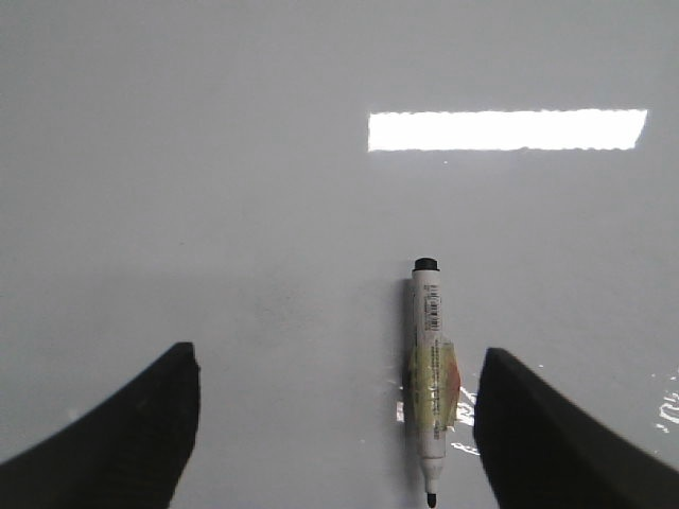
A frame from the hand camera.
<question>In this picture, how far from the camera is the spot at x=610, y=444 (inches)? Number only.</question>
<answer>3.1</answer>
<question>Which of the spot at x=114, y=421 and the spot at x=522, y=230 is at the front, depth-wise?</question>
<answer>spot at x=114, y=421</answer>
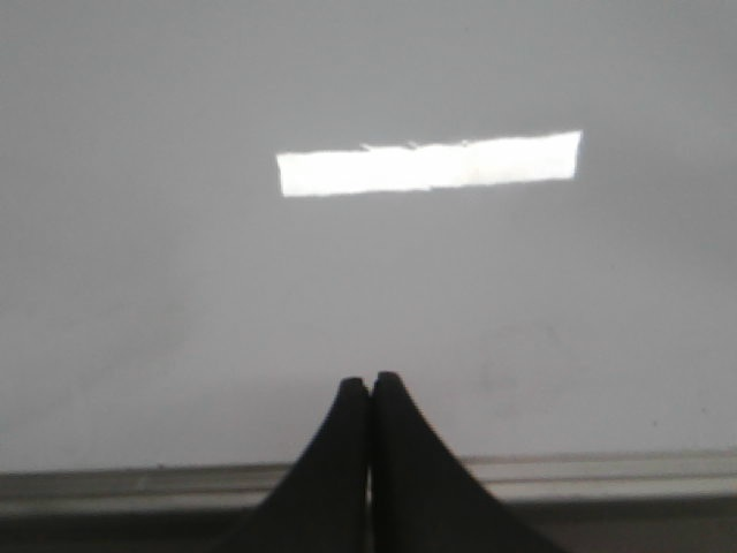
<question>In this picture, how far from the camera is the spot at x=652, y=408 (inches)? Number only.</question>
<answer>9.5</answer>
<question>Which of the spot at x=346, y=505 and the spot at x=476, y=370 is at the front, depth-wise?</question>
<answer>spot at x=346, y=505</answer>
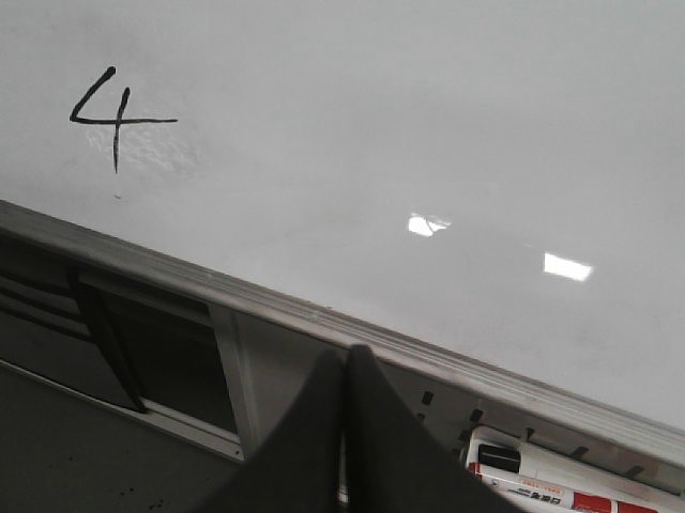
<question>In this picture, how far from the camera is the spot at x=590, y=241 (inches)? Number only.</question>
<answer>11.0</answer>
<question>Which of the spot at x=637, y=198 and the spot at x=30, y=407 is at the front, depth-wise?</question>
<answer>spot at x=637, y=198</answer>
